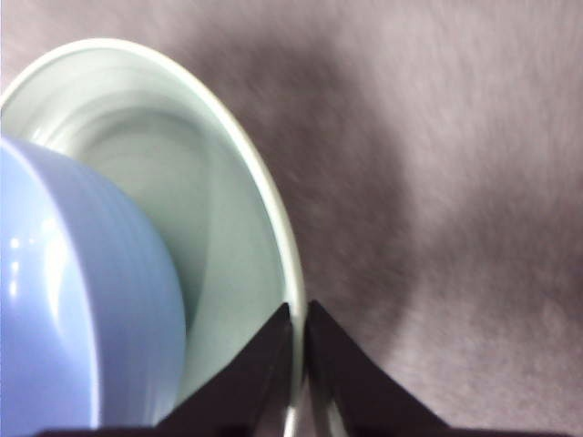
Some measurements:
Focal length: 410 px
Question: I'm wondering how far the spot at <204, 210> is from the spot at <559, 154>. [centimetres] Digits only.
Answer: 12

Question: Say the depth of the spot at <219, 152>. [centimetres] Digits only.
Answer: 15

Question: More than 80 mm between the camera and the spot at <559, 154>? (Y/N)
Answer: Y

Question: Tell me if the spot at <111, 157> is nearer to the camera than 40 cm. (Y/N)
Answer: Y

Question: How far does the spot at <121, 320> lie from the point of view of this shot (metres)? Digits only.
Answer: 0.12

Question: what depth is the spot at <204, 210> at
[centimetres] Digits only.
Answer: 16

